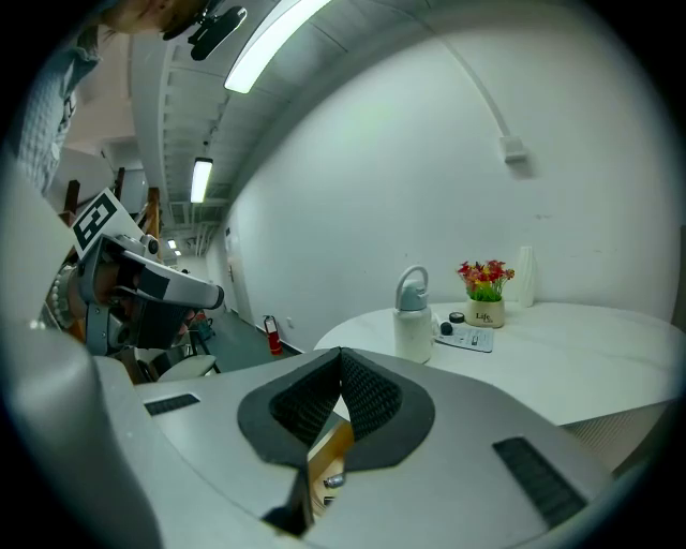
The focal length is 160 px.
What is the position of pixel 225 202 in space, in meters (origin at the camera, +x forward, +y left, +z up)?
(2.508, 2.198, 1.350)

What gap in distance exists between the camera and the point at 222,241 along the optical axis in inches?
125.66

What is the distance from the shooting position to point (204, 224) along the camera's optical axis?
3045mm

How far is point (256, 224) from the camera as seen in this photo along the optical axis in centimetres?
174.2

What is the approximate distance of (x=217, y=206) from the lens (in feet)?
8.46

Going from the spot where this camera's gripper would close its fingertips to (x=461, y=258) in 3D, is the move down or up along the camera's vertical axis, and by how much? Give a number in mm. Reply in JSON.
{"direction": "up", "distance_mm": 115}

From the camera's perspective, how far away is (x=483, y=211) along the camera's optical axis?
47.9 centimetres

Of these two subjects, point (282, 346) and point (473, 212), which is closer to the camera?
point (473, 212)

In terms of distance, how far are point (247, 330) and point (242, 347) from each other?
25.68 inches

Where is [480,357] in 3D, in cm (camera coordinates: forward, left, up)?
(27.3, -30.3, -18.4)

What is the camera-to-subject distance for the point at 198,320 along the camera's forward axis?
6.831ft

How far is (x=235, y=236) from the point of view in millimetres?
2397

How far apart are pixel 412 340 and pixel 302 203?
1149 mm

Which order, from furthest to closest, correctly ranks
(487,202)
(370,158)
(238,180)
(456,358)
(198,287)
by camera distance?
(238,180) → (370,158) → (487,202) → (456,358) → (198,287)

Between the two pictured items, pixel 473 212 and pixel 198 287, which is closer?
pixel 198 287

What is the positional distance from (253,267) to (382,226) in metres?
1.85

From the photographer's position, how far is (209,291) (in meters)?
0.12

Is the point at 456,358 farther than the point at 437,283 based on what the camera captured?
No

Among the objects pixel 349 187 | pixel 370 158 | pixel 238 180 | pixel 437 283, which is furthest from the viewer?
pixel 238 180

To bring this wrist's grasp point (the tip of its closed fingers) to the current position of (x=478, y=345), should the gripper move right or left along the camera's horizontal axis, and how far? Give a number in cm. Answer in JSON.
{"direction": "right", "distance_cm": 33.2}

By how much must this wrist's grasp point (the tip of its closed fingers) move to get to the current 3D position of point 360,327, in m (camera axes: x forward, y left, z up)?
(0.443, -0.067, -0.132)

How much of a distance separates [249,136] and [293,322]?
7.196 ft

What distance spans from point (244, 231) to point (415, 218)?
87.27 inches

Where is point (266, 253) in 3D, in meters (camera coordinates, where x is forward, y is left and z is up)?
(1.663, 0.835, 0.225)

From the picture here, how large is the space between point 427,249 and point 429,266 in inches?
2.95

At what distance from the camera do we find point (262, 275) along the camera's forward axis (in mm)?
1839

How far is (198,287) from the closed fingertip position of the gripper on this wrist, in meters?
0.13
